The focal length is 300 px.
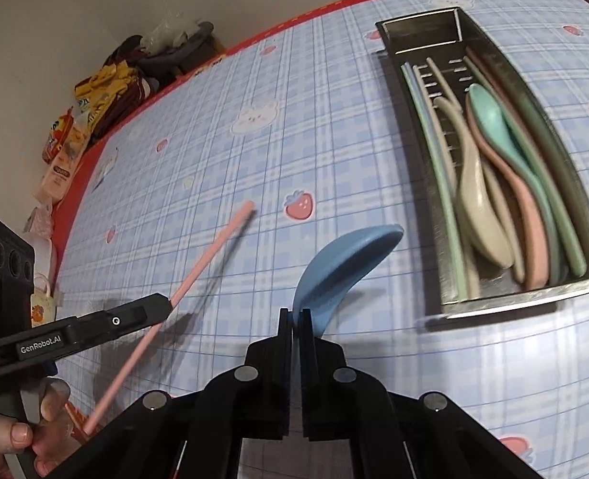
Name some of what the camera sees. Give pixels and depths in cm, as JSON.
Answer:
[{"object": "spoon", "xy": [339, 266], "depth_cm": 11.9}, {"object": "blue plaid cloth", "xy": [343, 152], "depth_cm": 23.6}]

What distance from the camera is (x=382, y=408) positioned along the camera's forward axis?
64 millimetres

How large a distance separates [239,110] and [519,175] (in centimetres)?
31.8

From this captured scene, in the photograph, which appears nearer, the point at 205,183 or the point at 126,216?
the point at 205,183

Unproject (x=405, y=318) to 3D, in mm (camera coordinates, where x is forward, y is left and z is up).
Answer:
(163, -66, -47)

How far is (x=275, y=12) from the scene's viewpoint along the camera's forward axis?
0.945 m

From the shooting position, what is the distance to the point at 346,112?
0.255m

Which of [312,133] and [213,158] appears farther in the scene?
[213,158]

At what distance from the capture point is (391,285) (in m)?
0.176

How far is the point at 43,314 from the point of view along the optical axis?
14.87 inches

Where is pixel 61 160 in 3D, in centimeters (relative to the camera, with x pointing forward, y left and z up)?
(66.3, 70.5, 24.1)

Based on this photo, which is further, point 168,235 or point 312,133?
point 168,235

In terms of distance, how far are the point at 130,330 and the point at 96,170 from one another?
59.5cm

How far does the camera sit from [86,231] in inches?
17.87

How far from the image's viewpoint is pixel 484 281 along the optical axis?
14.6 cm

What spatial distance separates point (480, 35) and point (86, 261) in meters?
0.602

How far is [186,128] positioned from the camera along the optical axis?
15.70 inches

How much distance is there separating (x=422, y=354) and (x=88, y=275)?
1.522 feet
